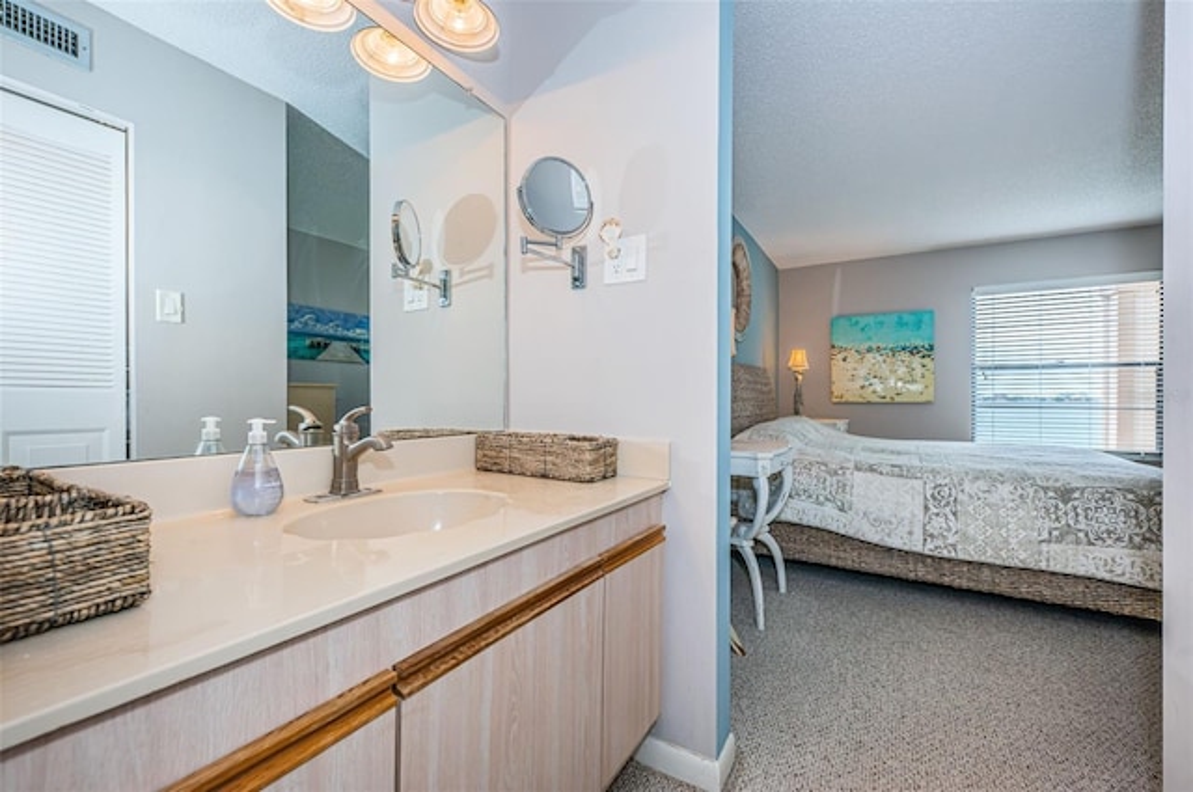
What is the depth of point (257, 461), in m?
1.010
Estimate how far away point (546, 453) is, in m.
1.439
